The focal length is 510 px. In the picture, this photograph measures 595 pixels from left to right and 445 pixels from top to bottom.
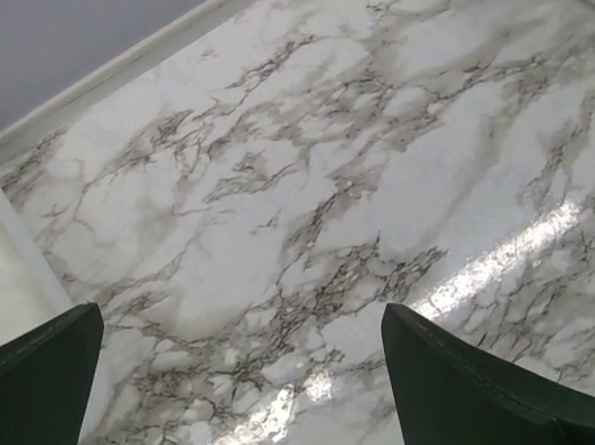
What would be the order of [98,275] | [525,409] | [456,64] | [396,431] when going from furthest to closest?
1. [456,64]
2. [98,275]
3. [396,431]
4. [525,409]

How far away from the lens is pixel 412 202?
455 millimetres

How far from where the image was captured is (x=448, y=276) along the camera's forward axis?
0.431 m

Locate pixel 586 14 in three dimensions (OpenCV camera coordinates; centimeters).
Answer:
(26.6, -19.1, 49.8)

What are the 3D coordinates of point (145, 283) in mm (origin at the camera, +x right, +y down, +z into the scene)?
(-140, 55, 456)

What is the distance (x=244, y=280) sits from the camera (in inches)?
17.64

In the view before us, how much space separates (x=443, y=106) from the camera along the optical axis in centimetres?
48.3

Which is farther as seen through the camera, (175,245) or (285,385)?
(175,245)

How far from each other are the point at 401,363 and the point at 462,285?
1.038 ft

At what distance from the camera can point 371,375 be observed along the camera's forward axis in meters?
0.411

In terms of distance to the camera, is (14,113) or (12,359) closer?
(12,359)

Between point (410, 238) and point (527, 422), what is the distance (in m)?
0.382

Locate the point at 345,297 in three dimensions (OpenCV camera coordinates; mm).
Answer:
(40, 64, 434)

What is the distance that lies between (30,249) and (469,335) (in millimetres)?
360

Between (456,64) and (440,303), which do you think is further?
(456,64)

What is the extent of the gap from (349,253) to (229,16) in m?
0.288

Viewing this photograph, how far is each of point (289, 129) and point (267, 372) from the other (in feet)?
0.743

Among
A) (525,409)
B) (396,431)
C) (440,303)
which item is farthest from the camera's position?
(440,303)

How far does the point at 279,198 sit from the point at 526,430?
1.335ft

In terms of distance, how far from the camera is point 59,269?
0.470m

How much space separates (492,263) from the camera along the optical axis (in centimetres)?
43.1

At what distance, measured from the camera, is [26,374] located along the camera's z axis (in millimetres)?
97

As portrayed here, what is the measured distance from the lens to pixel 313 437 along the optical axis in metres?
0.399
